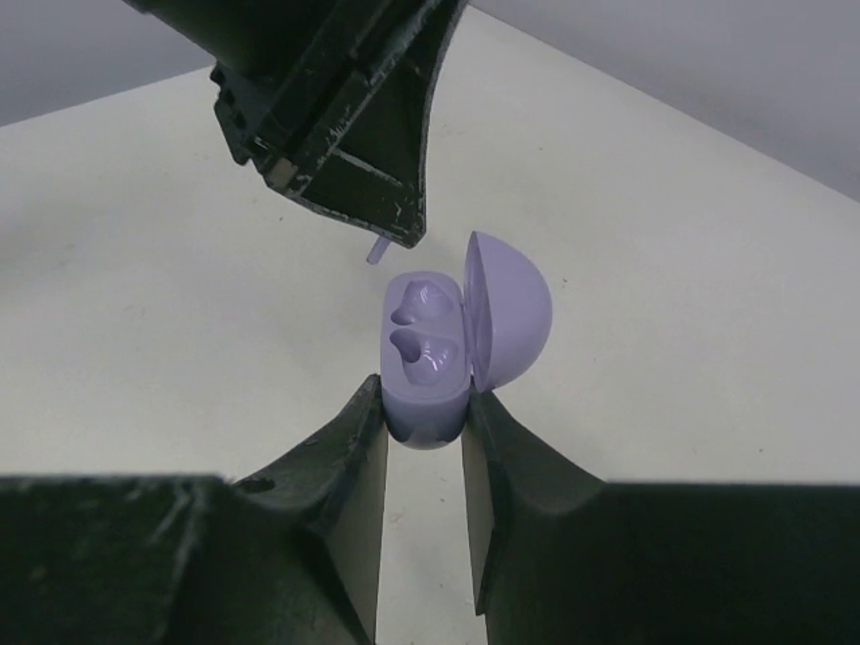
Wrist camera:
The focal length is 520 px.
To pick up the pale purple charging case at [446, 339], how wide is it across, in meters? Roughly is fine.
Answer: Something like 0.05 m.
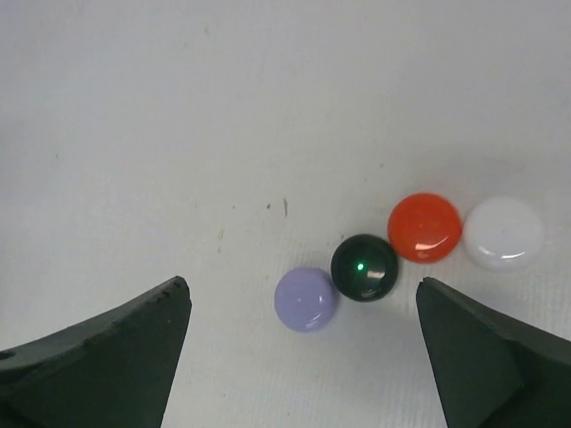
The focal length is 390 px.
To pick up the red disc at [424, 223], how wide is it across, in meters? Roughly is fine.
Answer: Something like 0.05 m.
